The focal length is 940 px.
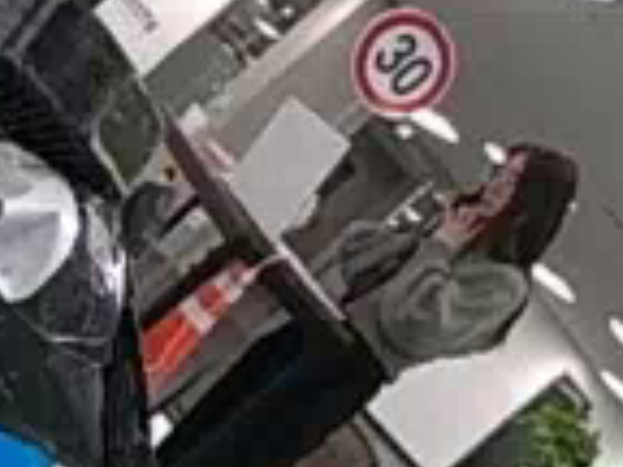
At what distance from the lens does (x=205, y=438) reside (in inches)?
79.19

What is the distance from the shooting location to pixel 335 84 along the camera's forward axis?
19.422ft

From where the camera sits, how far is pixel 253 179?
6.237 feet

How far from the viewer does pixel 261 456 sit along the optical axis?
2.034 m

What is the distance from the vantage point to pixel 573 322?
6.967 m
